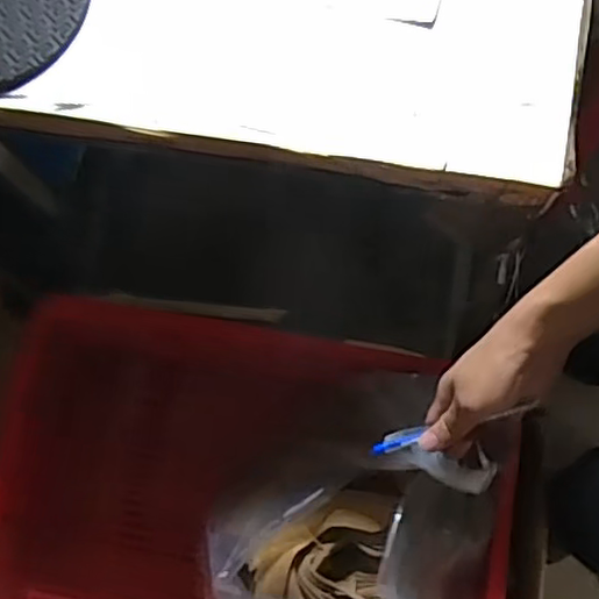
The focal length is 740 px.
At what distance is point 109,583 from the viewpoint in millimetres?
1001

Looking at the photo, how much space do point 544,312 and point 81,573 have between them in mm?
762

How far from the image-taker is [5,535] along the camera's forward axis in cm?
96.0

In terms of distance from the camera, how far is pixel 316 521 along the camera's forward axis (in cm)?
78.0

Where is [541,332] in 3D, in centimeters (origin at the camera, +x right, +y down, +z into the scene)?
(16.8, 2.3, 50.4)

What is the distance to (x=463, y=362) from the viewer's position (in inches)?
21.11

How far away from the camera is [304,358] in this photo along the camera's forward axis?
2.980 ft

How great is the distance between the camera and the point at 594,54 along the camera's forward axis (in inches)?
35.82

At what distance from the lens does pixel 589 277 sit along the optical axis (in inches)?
18.55

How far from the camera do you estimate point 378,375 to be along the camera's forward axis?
0.889m

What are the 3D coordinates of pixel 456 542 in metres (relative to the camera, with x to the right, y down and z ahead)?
(0.169, 0.262, 0.778)

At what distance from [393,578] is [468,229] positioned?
344 mm

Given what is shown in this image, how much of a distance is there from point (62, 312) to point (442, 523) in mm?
542

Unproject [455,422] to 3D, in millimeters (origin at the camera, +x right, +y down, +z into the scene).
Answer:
(118, 93, 550)

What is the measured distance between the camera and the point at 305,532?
0.783 metres

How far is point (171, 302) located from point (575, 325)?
0.945 meters
